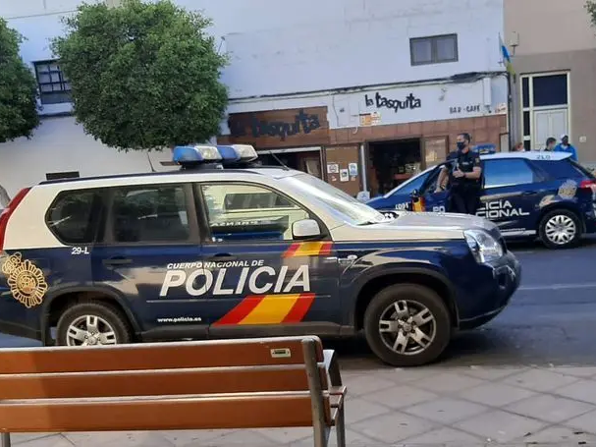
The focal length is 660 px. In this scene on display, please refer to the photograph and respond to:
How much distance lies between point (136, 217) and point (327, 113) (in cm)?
1290

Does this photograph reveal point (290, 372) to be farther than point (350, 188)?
No

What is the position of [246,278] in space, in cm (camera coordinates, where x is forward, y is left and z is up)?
(543, 42, -45)

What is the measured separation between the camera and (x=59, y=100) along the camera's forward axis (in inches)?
774

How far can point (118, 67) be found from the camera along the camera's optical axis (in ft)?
53.6

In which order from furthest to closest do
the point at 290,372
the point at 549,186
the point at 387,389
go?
the point at 549,186
the point at 387,389
the point at 290,372

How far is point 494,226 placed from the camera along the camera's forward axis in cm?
601

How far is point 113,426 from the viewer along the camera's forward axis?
121 inches

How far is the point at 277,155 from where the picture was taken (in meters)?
18.8

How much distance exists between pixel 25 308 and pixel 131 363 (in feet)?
11.0

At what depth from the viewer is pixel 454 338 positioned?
20.6ft

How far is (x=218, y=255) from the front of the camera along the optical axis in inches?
216

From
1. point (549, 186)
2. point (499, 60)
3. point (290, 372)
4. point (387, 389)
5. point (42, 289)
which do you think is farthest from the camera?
point (499, 60)

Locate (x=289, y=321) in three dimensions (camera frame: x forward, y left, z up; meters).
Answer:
(5.45, 0.07, -0.81)

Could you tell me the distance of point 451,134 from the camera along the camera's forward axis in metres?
17.5

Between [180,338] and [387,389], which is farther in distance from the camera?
[180,338]

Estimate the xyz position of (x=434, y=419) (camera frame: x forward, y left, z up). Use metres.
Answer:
(4.21, -0.88, -1.26)

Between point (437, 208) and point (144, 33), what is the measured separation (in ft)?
31.2

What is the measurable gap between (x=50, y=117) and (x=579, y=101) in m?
15.3

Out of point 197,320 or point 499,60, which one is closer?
point 197,320

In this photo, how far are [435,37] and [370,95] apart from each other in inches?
89.1

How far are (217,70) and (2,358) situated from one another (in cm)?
1523

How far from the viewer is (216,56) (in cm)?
1723
